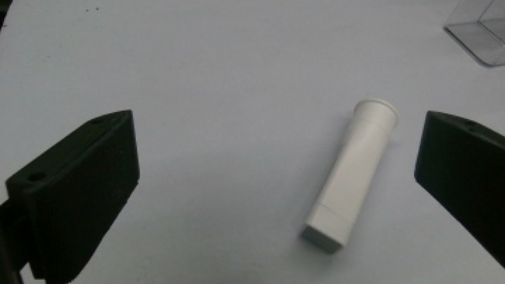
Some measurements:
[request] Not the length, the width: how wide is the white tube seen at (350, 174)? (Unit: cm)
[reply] 1.9
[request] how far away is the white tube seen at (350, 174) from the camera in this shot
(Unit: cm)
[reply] 15.4
